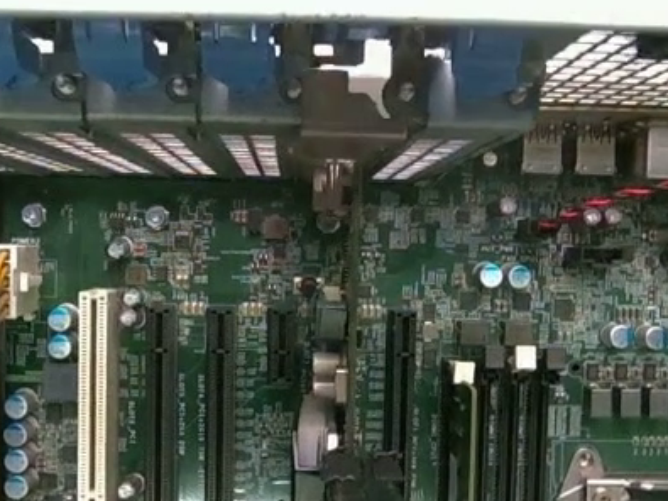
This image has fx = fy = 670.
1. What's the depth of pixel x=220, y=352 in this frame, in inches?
8.8 in.
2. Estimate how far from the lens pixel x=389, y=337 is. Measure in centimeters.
22.6 cm, roughly.
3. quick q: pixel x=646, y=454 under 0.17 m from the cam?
No
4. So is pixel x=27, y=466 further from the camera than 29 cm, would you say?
No
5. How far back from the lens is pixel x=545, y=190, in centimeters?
Looks like 23.2 cm.
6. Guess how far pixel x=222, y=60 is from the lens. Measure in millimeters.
Somewhere near 109 mm.
